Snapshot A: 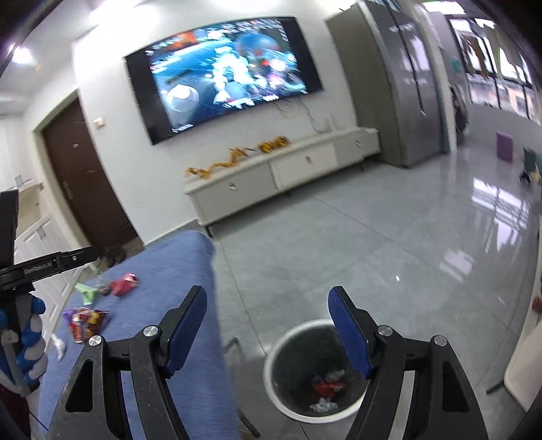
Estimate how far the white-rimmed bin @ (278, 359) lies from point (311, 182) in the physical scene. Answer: approx. 5.6 feet
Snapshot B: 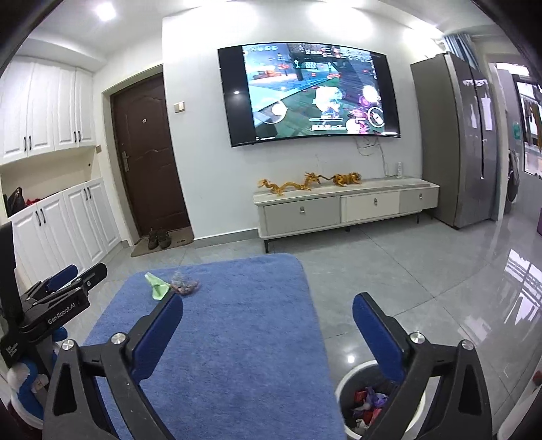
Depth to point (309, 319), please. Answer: approx. 1.3 feet
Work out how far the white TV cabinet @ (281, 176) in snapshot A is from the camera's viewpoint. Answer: approx. 5.1 feet
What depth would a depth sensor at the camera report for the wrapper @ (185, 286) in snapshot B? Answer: approx. 1.7 feet
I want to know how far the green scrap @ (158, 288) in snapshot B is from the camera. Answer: approx. 1.6 feet
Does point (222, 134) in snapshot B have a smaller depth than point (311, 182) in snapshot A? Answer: yes
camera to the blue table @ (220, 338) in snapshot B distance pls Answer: approx. 1.2 feet
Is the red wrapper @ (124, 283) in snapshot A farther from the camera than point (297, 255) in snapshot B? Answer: no
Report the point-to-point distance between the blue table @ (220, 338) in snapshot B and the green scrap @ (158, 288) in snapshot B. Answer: approx. 0.8 feet
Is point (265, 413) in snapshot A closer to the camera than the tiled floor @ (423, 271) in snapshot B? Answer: yes
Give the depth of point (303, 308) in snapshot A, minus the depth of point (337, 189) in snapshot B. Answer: -2.3 feet
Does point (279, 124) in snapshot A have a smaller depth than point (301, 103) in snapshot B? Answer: no
